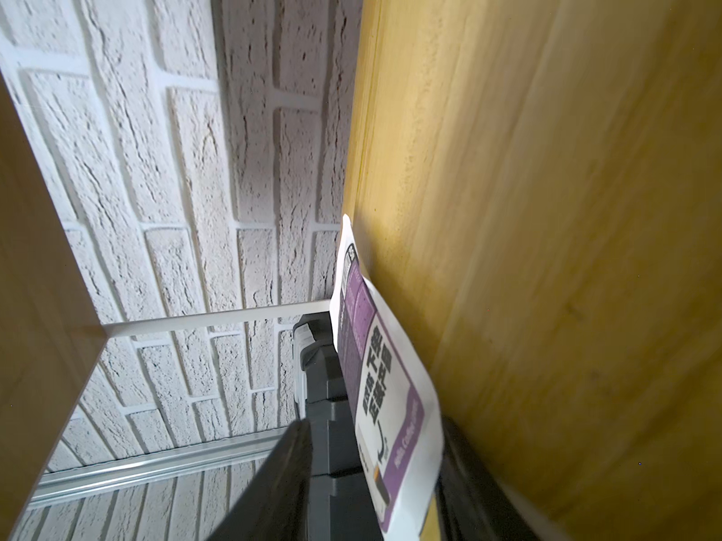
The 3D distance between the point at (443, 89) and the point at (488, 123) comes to 23 mm.
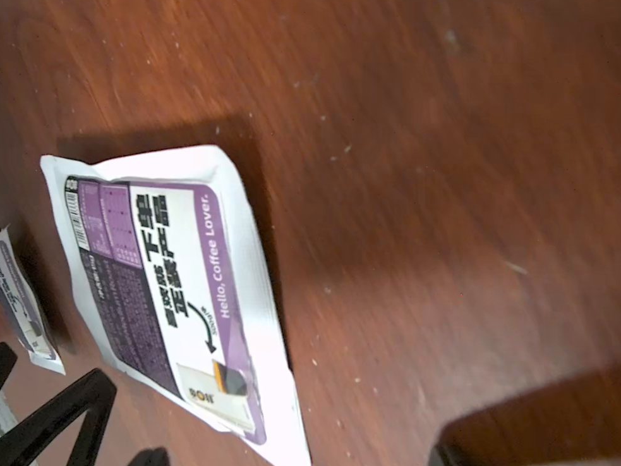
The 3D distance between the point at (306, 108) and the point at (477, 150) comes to 35 mm.
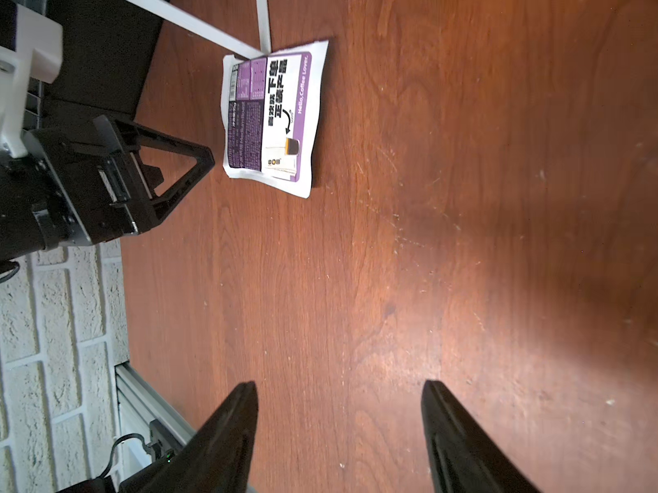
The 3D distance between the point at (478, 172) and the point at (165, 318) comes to 420 mm.
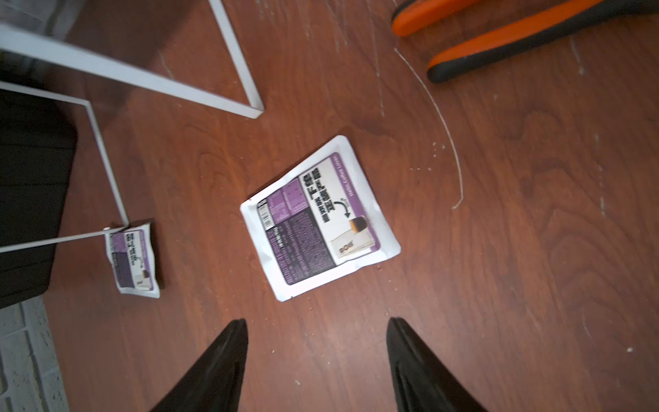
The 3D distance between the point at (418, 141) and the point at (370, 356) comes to 168 mm.
